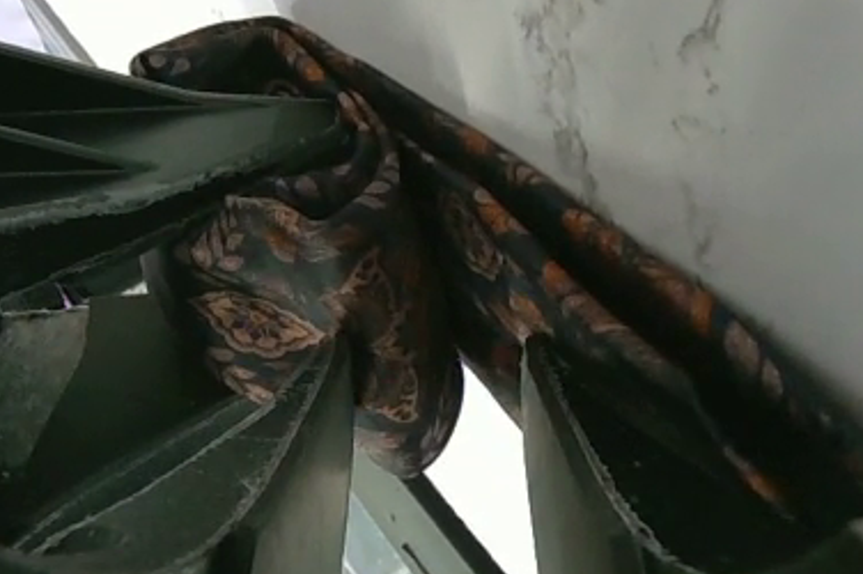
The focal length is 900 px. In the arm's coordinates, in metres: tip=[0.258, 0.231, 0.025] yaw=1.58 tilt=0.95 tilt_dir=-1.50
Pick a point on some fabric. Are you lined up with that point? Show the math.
Fabric: pixel (432, 249)
Going straight down, the gripper lands at: (438, 363)
Error right in the image ≈ -0.015 m
Error up in the image ≈ 0.008 m
Image right, in the arm's axes = (cos(yaw), sin(yaw)) = (cos(1.58), sin(1.58)) = (-0.009, 1.000)
Image up, in the arm's axes = (-sin(yaw), cos(yaw)) = (-1.000, -0.009)
Move = error right × image right + error up × image up = -0.015 × (-0.009, 1.000) + 0.008 × (-1.000, -0.009) = (-0.008, -0.015) m
New position = tip + move = (0.258, 0.231) + (-0.008, -0.015) = (0.250, 0.216) m
Length of the move = √((-0.008)² + (-0.015)²) = 0.017 m
Lined up (within 0.02 m)? 0.017 < 0.02, so yes
